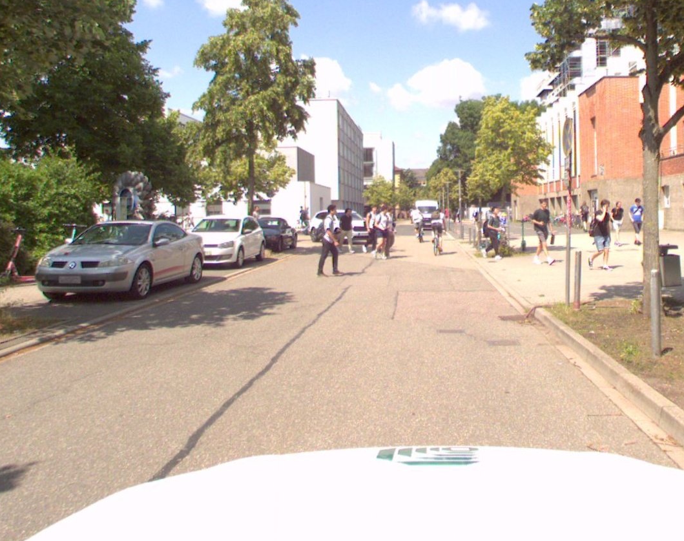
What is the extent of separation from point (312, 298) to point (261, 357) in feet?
15.7

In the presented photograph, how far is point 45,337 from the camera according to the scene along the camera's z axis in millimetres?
8538

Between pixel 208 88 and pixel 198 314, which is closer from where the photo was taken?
pixel 198 314

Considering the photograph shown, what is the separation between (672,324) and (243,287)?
29.5ft

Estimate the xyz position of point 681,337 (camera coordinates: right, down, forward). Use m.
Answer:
(3.67, 0.72, 6.43)

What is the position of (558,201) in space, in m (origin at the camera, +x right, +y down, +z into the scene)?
(20.89, -6.47, 57.44)

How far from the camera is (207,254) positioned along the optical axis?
56.2ft

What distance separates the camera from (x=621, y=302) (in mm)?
9923

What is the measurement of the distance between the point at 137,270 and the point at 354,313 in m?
4.03

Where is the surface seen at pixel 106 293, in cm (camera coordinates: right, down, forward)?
(-383, 32, 1112)

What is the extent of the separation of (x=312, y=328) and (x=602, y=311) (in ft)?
13.6

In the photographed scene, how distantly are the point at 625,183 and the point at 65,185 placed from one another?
29252 millimetres

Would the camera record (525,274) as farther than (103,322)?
Yes

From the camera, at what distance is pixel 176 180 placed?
29.6 metres

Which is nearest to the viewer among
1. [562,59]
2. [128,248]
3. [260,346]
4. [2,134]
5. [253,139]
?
[260,346]

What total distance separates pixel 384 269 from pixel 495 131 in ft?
26.3

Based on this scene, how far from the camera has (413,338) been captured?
25.9ft

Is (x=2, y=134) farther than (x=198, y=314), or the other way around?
(x=2, y=134)

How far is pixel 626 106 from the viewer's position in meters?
34.0

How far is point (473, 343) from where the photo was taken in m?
7.60

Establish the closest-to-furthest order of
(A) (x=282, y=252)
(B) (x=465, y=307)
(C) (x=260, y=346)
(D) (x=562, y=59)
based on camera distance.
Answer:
1. (C) (x=260, y=346)
2. (D) (x=562, y=59)
3. (B) (x=465, y=307)
4. (A) (x=282, y=252)

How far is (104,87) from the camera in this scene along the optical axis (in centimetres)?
2907

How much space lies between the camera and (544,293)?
11689 mm
